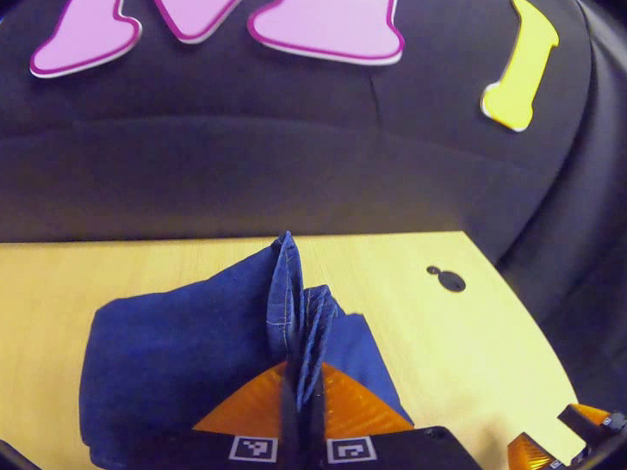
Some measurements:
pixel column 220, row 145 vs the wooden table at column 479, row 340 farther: The wooden table at column 479, row 340
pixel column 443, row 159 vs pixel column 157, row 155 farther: Pixel column 443, row 159
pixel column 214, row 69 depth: 20cm
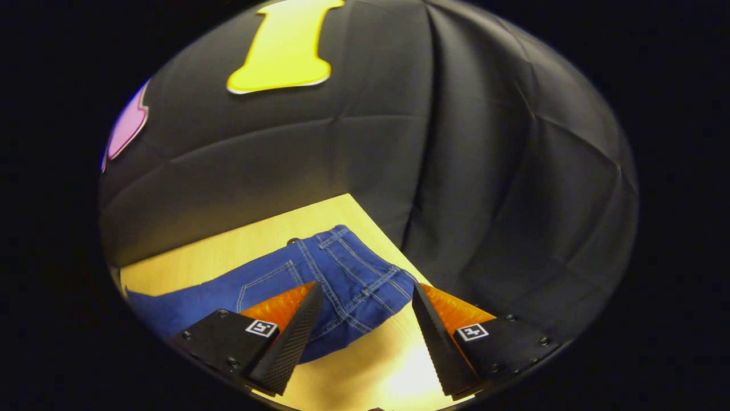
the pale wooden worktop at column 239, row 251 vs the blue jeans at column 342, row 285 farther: The pale wooden worktop
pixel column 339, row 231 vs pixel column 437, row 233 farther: Pixel column 437, row 233
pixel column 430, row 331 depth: 8cm
